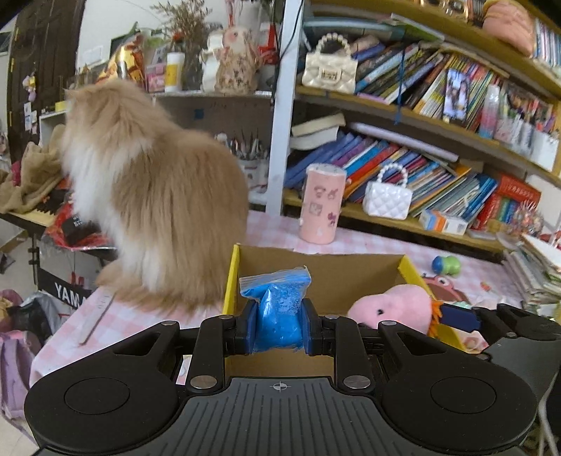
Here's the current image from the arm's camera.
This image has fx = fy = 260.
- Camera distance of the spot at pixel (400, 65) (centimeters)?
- Approximately 48.8 centimeters.
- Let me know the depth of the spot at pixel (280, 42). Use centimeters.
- Approximately 47.3 centimeters.
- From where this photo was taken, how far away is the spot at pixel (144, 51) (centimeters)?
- Approximately 62.8 centimeters.
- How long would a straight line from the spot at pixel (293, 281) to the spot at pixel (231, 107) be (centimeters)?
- Approximately 89.2 centimeters.
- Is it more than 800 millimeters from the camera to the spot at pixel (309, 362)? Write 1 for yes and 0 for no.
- 0
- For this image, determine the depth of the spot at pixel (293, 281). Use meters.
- Approximately 0.150 meters.
